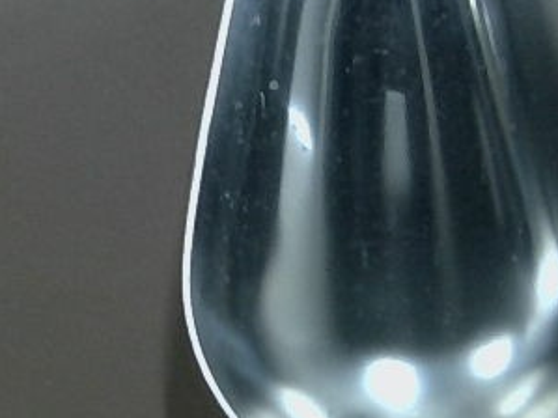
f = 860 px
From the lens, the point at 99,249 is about 22.4 centimeters away.
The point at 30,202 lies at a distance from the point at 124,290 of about 3.4 centimeters.
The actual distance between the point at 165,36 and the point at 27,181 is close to 5.3 centimeters.
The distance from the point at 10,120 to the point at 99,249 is 4.2 centimeters.
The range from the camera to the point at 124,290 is 22.5 centimeters.
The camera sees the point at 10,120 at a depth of 22.3 centimeters.
